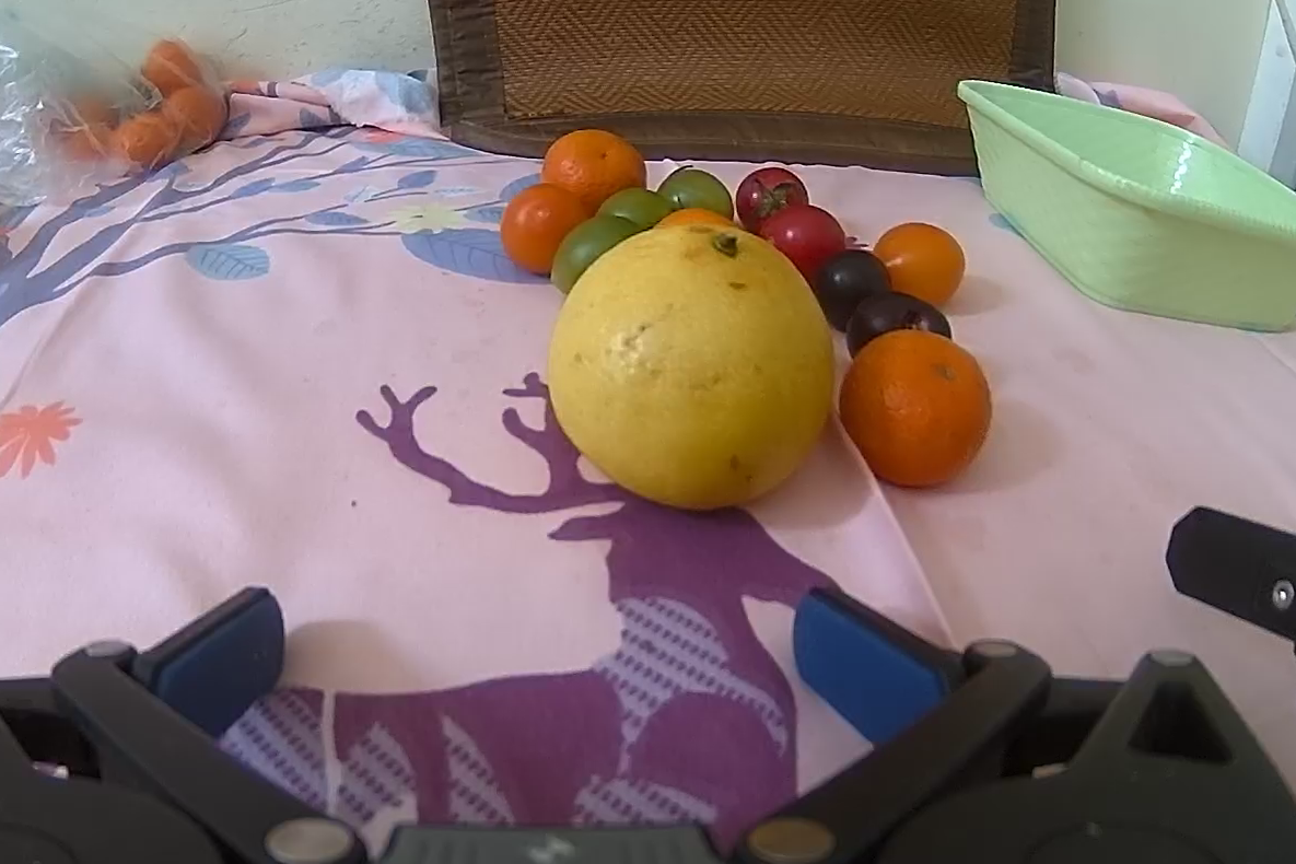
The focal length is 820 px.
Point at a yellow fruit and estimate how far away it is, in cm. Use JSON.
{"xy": [690, 354], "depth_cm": 15.7}
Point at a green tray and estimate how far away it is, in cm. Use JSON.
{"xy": [1158, 221], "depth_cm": 23.0}
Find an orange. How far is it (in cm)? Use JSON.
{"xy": [914, 399], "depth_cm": 17.6}
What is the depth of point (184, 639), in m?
0.107
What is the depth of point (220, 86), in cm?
44.1
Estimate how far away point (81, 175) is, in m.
0.359
